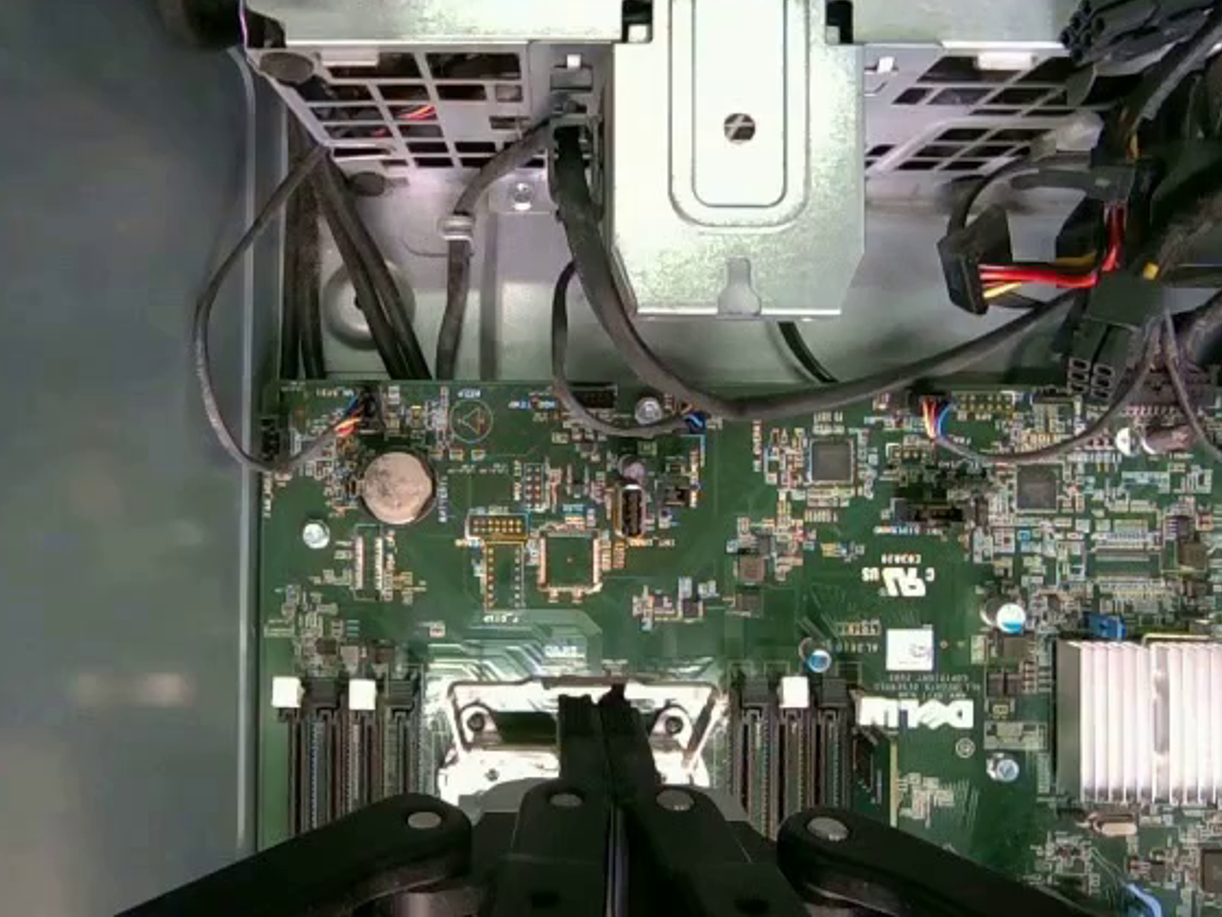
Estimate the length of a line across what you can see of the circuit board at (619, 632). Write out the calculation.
True size ≈ 22.7 cm
Opposite edges: (260, 614), (1058, 656)
Size in the image = √((1058 - 260)² + (656 - 614)²) = 799 px
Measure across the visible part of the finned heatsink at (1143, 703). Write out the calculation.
True size ≈ 4.3 cm
Opposite edges: (1143, 645), (1143, 802)
Size in the image = 802 - 645 = 157 px
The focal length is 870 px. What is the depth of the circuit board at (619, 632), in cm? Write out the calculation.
Distance = focal length × true size / size in the image = 870 × 22.7 / 799 = 24.7 cm
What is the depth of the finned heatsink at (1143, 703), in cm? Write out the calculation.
Distance = focal length × true size / size in the image = 870 × 4.3 / 157 = 23.8 cm
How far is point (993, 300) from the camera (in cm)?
22.7
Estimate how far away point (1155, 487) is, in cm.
24.2
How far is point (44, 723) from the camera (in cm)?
14.4
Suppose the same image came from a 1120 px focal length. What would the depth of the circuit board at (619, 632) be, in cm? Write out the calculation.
Distance = focal length × true size / size in the image = 1120 × 22.7 / 799 = 31.8 cm
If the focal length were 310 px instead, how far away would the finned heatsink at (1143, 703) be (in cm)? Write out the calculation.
Distance = focal length × true size / size in the image = 310 × 4.3 / 157 = 8.5 cm
